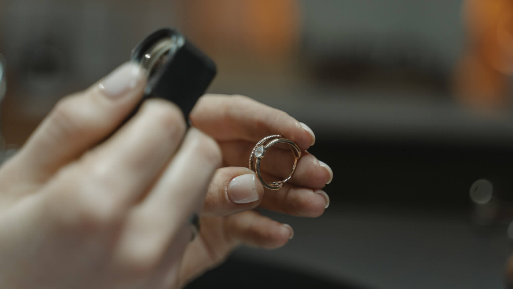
Question: The gold ring at (261, 153) vs the black loupe casing: is the first one farther from the camera?
Answer: Yes

Question: From the gold ring at (261, 153), how far is the black loupe casing at (174, 68)? Round it. Say it as you would aloud.
Answer: Seven centimetres

Question: What is the true 3D distance from the surface at (271, 159) to the surface at (83, 135)? Round it. Say it as you would aloud.
Answer: Nine centimetres

Question: From the camera's point of view, is the surface at (170, 79) or the surface at (271, 159) farther away?
Answer: The surface at (271, 159)

